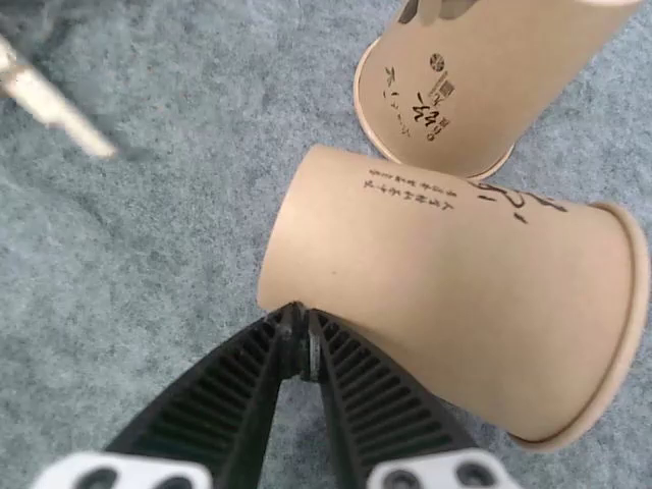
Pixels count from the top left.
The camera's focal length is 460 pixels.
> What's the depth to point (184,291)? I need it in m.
It's 0.152 m away.
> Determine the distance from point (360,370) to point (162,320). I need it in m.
Close to 0.076 m.
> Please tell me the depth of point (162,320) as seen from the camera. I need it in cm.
Roughly 14.8 cm.
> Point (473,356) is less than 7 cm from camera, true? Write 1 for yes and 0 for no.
0
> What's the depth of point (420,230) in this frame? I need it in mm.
About 116 mm from the camera.
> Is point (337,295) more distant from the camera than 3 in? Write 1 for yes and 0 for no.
1
